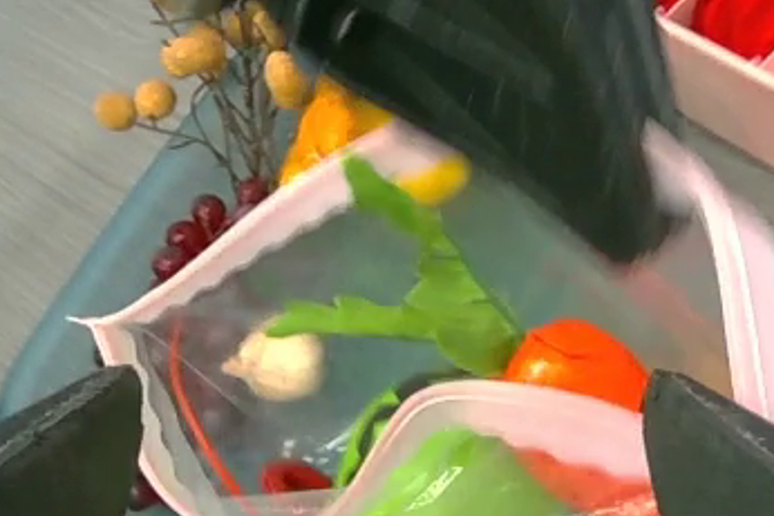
1. If the gripper moves 200 mm in the direction it points, is it still short of the yellow fruit at pixel x=115, y=108, or not? Reply YES or NO.
YES
2. Find the left/right offset of the yellow fruit at pixel x=115, y=108 relative to the tips of the gripper. Give it in mm. Roughly is fine.
left by 164
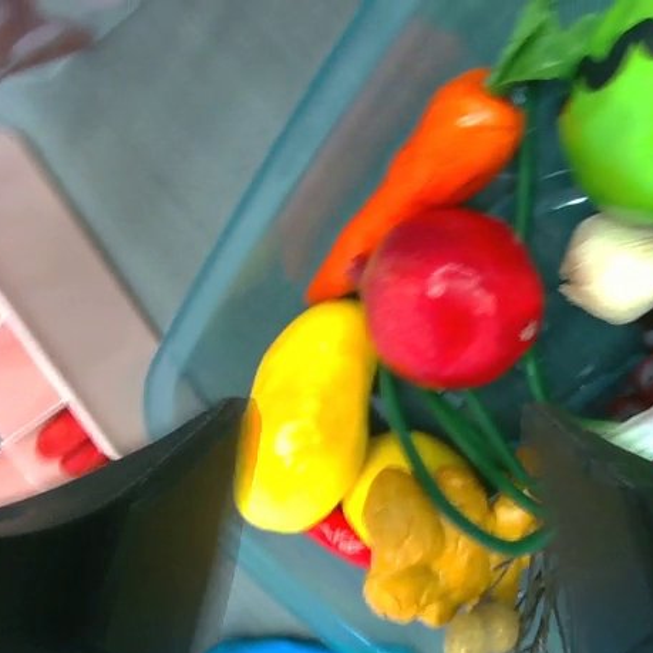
3. If the gripper moves 20 mm in the direction it points, is it still short of the yellow toy fruit at pixel x=303, y=441, or not? Reply YES or NO.
YES
4. Find the left/right offset of the yellow toy fruit at pixel x=303, y=441 relative to the tips of the gripper. Give it in mm. Roughly is fine.
left by 40
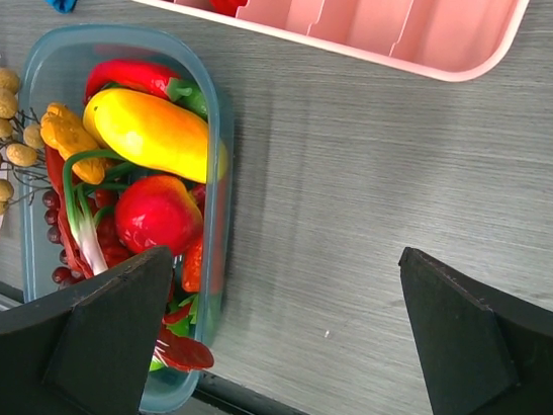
5. If the gripper moves 400 mm in the direction it points, is it still short of the pink tray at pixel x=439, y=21, or not? Reply YES or NO.
NO
6. Find the left/right offset of the pink tray relative to the tips of the gripper. Give it in mm. Roughly is fine.
right by 115
